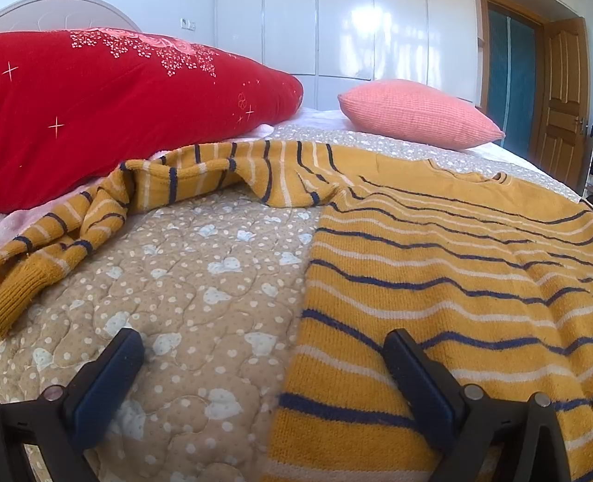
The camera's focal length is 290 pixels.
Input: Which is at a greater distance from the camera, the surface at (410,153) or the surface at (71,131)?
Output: surface at (410,153)
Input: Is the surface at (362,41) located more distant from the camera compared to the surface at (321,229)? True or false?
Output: True.
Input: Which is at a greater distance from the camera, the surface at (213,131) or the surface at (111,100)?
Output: surface at (213,131)
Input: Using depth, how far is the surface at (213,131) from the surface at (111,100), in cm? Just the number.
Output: 19.5
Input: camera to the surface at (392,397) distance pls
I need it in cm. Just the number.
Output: 7.9
